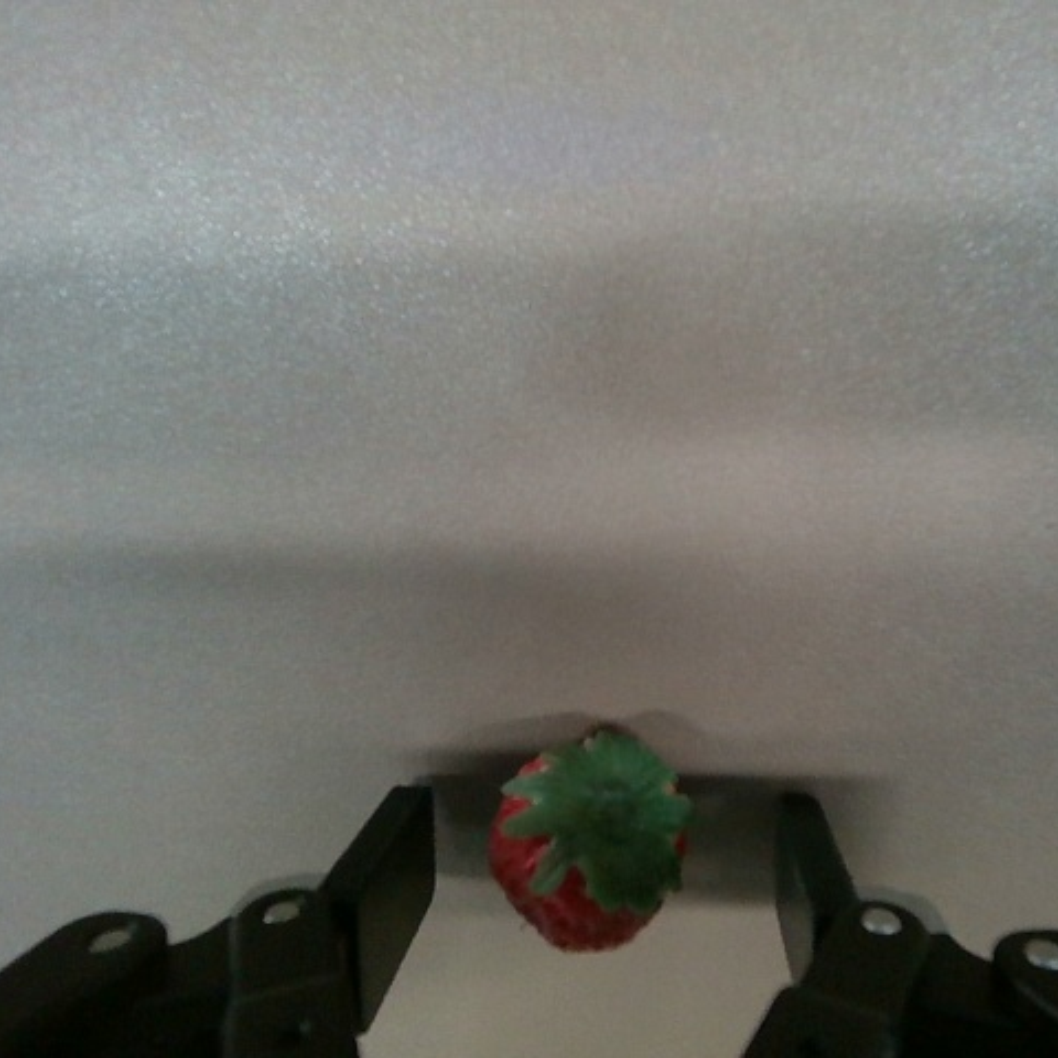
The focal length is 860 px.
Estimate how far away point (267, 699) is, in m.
0.148
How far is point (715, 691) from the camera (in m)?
0.141
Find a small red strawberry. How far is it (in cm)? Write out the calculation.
Position in the image: (587, 832)
Endpoints: (519, 911), (665, 764)
Span in the image = √((665 - 519)² + (911 - 764)²) = 207 px
Actual span ≈ 3.1 cm
Depth = focal length × actual span / span in the image = 860 × 3.1 / 207 = 12.9 cm
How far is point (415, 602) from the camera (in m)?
0.140
